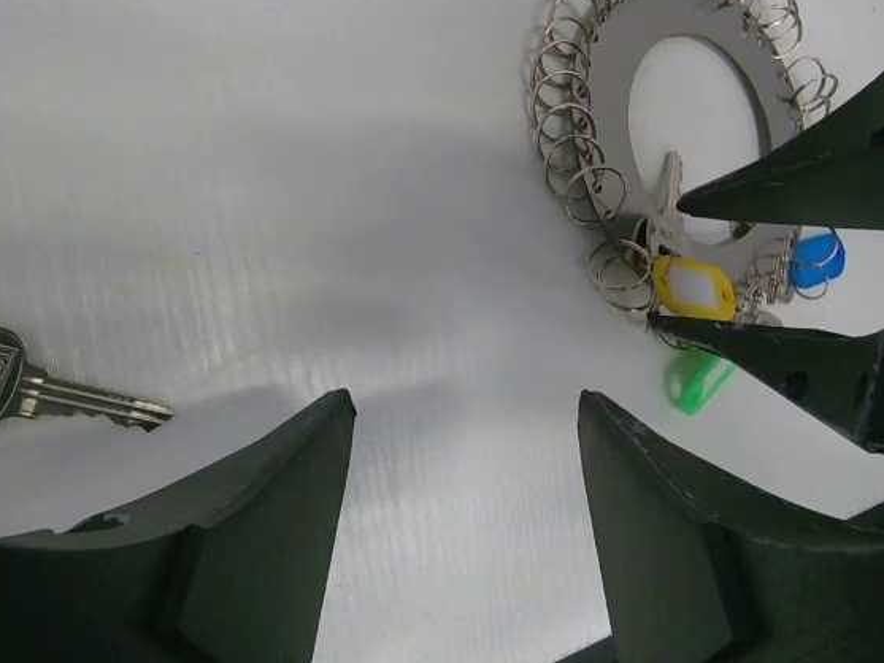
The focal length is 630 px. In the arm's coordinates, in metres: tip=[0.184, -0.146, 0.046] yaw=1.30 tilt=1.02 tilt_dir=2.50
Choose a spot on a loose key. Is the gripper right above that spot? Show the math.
Loose key: pixel (30, 392)
Where the gripper would land: (393, 391)
Error right in the image ≈ -0.090 m
Error up in the image ≈ 0.003 m
Image right, in the arm's axes = (cos(yaw), sin(yaw)) = (cos(1.30), sin(1.30)) = (0.267, 0.964)
Image up, in the arm's axes = (-sin(yaw), cos(yaw)) = (-0.964, 0.267)
Move = error right · image right + error up · image up = -0.090 · (0.267, 0.964) + 0.003 · (-0.964, 0.267) = (-0.027, -0.086) m
Goal = tip + move = (0.184, -0.146) + (-0.027, -0.086) = (0.157, -0.232) m
Distance to move = √((-0.027)² + (-0.086)²) = 0.090 m
Lined up (within 0.02 m)? 0.090 ≥ 0.02, so no
